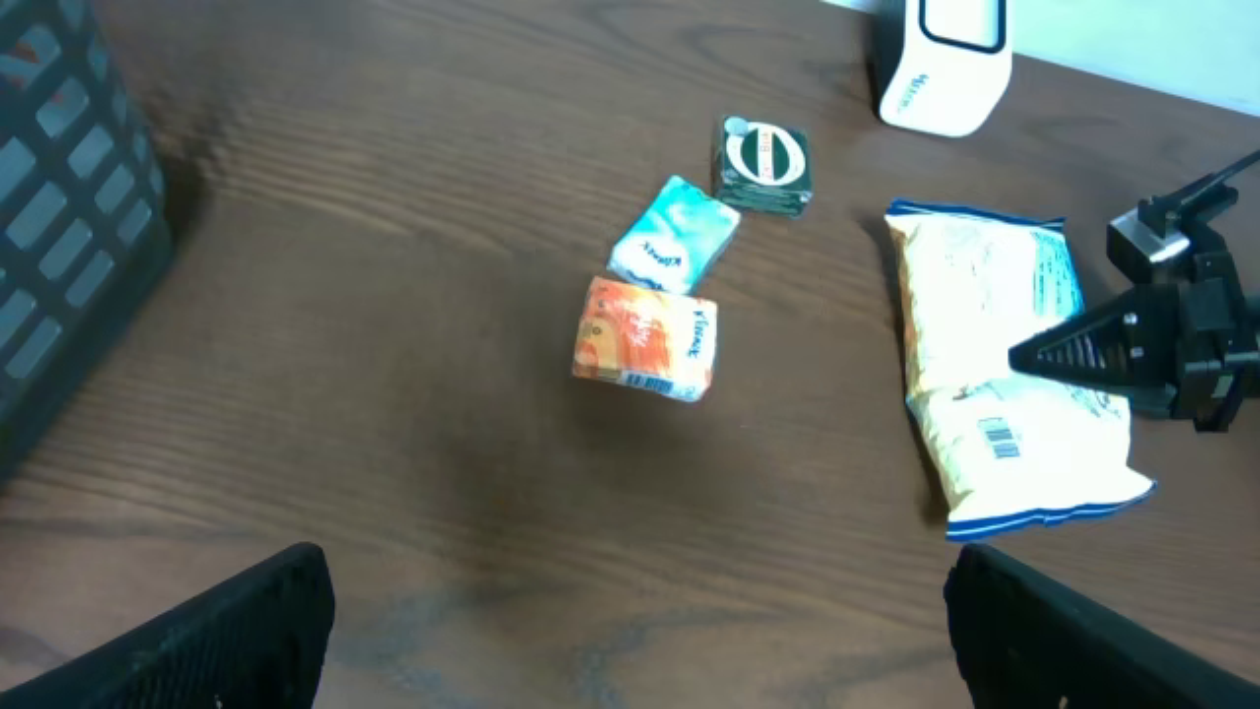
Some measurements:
Tell me how wide the light-blue packet is. Reply in plain English.
The true width of the light-blue packet is 2.0 inches.
how far the light-blue packet at <676, 239> from the small barcode at <995, 430>
Reply in plain English.
Measured point to point, the light-blue packet at <676, 239> and the small barcode at <995, 430> are 8.2 inches apart.
Find the depth of the small barcode at <995, 430>. Reply in plain English.
Measured from the camera, the small barcode at <995, 430> is 13.9 inches away.
